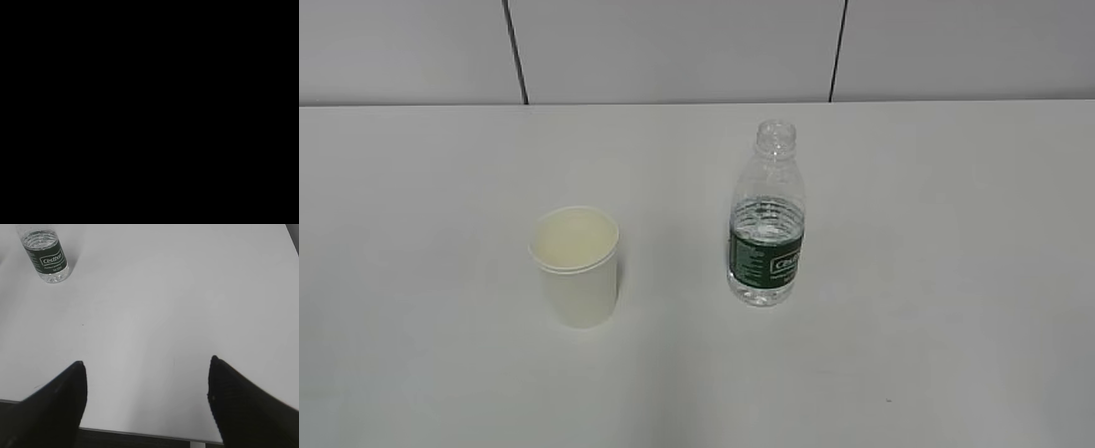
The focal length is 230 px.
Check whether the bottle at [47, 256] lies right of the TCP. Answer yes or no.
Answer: no
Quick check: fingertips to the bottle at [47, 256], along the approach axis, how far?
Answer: about 32.3 cm
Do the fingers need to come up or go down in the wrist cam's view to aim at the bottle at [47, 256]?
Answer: up
